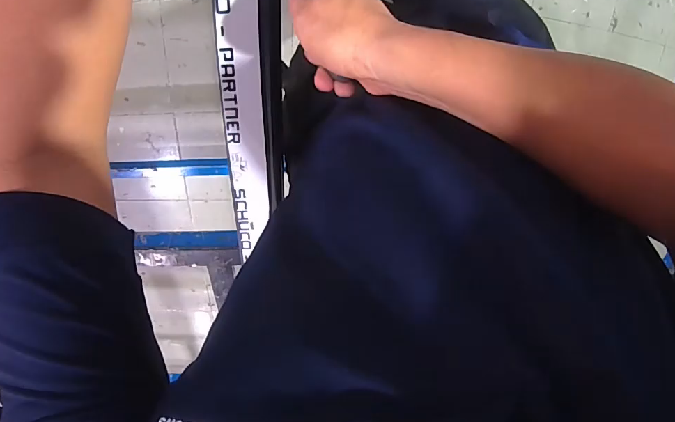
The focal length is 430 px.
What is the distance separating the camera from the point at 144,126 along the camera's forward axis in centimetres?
140.0

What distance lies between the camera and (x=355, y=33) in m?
0.27

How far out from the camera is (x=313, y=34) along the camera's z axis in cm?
28.8

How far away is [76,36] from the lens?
16.9cm

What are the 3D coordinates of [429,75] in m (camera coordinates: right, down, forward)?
(0.059, -0.084, 0.256)

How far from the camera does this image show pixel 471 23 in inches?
18.17

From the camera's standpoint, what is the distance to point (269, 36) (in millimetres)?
402

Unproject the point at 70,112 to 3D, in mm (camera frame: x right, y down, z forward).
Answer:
(-138, -49, 187)

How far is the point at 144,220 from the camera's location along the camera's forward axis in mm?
1700

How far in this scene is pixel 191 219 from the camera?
1.75 m

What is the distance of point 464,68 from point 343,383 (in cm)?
18.8

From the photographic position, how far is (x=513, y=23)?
1.482 feet

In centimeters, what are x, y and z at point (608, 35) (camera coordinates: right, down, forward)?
(111.1, -66.7, 136.1)
